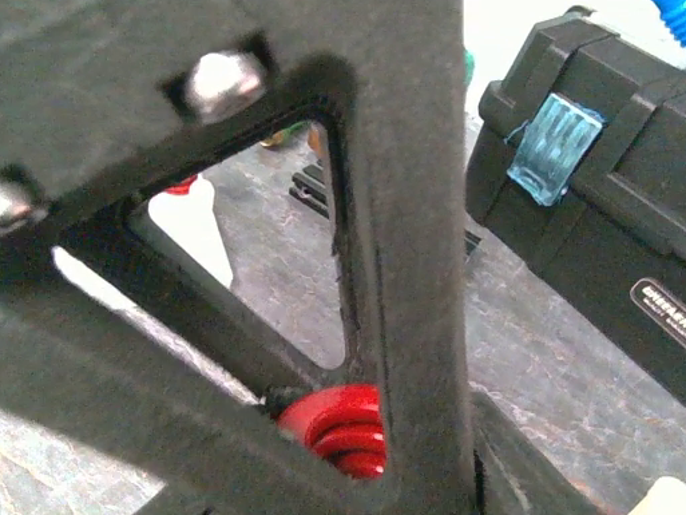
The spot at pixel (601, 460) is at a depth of 0.315 m.
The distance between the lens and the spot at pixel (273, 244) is 0.383 m.
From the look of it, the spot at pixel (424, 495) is 0.063 m from the camera.
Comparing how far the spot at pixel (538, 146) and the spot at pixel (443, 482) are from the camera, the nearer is the spot at pixel (443, 482).
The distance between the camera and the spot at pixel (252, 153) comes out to 0.460 m.
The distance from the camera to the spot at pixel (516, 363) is 0.356 m.
